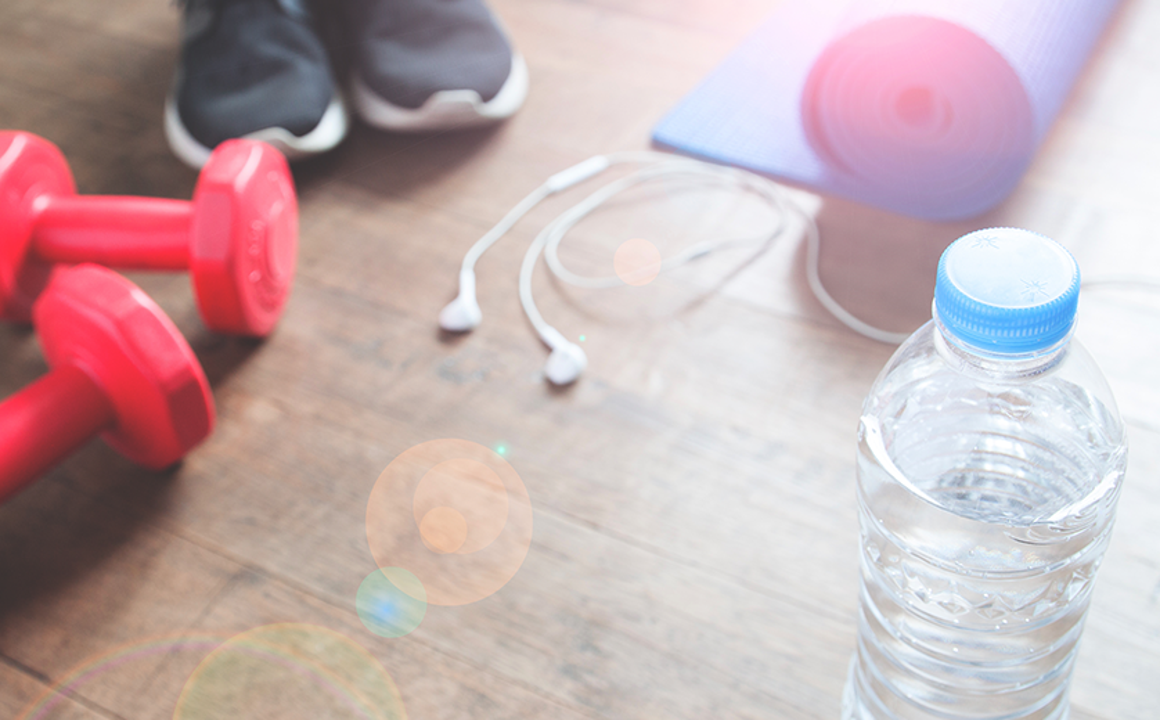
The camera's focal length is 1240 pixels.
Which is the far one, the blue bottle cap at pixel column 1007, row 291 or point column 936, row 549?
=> Checking the blue bottle cap at pixel column 1007, row 291 against point column 936, row 549, the farther from the camera turns out to be point column 936, row 549.
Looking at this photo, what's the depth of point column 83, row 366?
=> Seen from the camera, point column 83, row 366 lies at a depth of 15.7 inches.
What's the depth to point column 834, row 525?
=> The camera is separated from point column 834, row 525 by 15.5 inches.
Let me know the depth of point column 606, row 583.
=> The estimated depth of point column 606, row 583 from the camera is 15.2 inches.
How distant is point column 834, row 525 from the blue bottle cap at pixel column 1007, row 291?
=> The straight-line distance between the blue bottle cap at pixel column 1007, row 291 and point column 834, row 525 is 5.2 inches.
